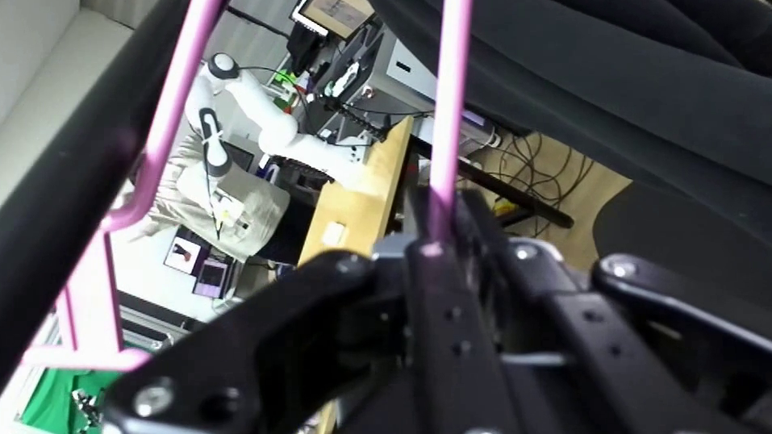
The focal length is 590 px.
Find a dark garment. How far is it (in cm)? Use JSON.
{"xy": [281, 251], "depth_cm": 259.4}
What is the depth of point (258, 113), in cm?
233.4
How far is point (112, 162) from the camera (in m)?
0.152
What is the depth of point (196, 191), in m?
2.053
